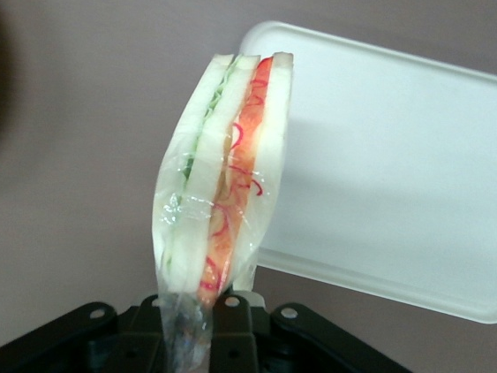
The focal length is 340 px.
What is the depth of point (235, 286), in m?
0.12
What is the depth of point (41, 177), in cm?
41.3
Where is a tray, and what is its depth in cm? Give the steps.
Location: (394, 207)
Opposite edges: (349, 288), (407, 54)
Size in the image = √((407 − 349)² + (288 − 54)²) = 241 px
True size ≈ 27.1 cm
Depth = focal length × true size / size in the image = 340 × 27.1 / 241 = 38.2 cm
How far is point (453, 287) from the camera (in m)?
0.40
